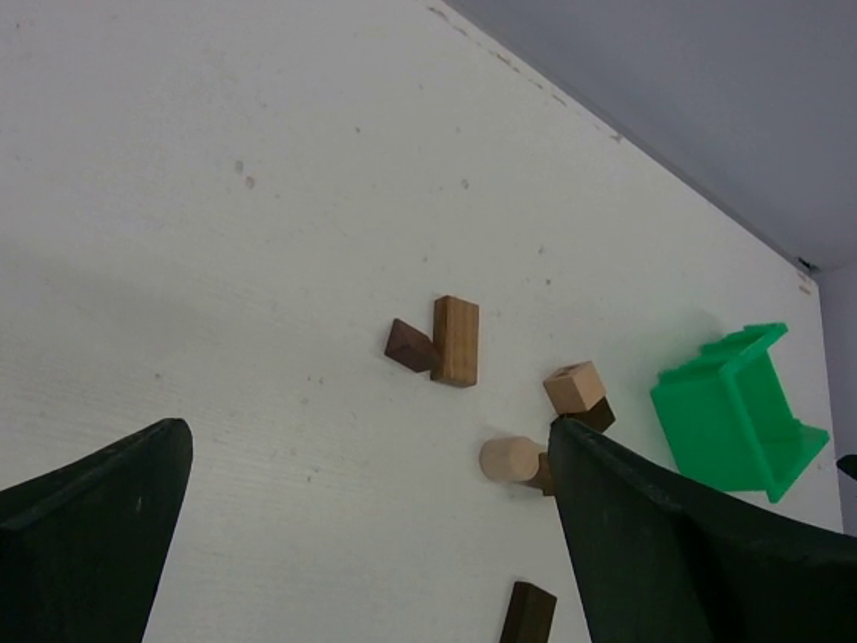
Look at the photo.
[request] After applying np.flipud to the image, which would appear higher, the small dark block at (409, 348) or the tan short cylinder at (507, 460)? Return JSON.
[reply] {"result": "the tan short cylinder"}
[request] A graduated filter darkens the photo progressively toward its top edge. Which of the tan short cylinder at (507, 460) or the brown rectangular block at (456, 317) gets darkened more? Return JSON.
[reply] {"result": "the brown rectangular block"}
